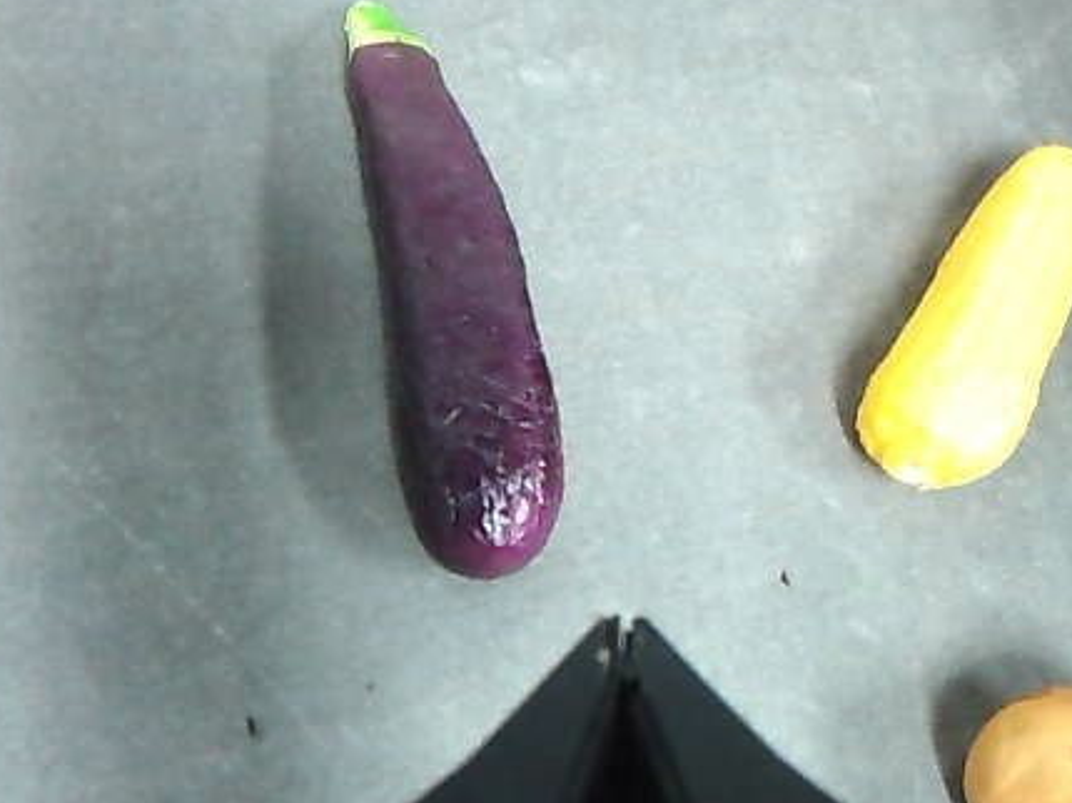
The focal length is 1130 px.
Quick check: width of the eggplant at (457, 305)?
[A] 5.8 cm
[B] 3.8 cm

B

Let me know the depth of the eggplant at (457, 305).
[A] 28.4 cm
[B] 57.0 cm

A

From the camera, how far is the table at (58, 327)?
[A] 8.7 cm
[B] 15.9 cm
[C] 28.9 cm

C

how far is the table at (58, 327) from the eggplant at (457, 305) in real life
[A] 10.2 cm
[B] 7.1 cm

A

